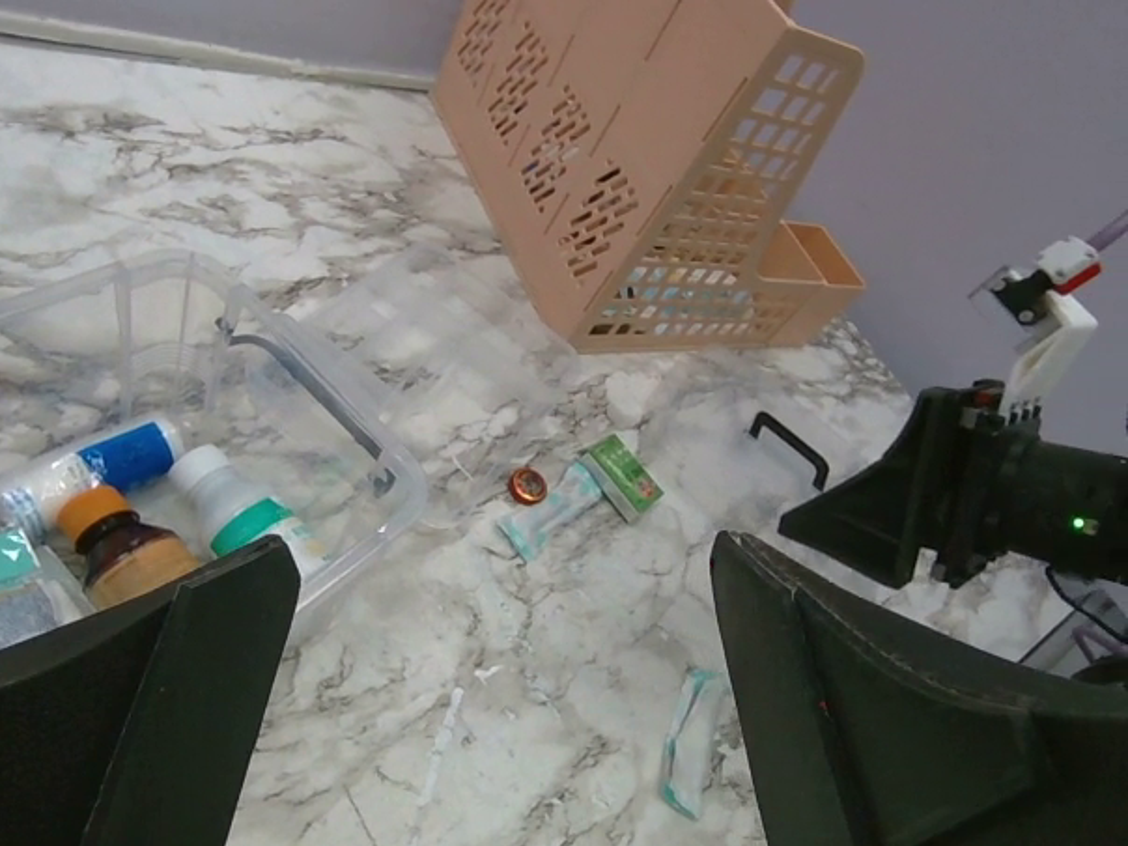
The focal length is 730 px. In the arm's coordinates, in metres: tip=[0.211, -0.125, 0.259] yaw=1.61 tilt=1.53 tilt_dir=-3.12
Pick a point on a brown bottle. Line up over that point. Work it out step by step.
Brown bottle: at (133, 555)
Spot straight below the gripper: (285, 805)
Gap right in the image ~ -0.090 m
Gap up in the image ~ 0.085 m
Image right, in the arm's axes = (cos(yaw), sin(yaw)) = (cos(1.61), sin(1.61)) = (-0.039, 0.999)
Image up, in the arm's axes = (-sin(yaw), cos(yaw)) = (-0.999, -0.039)
Move = gap right * image right + gap up * image up = -0.090 * (-0.039, 0.999) + 0.085 * (-0.999, -0.039) = (-0.081, -0.093) m
Target = tip + move = (0.211, -0.125) + (-0.081, -0.093) = (0.130, -0.218) m
Length of the move = sqrt((-0.081)**2 + (-0.093)**2) = 0.123 m
Lined up already (within 0.02 m)? 0.123 >= 0.02, so no
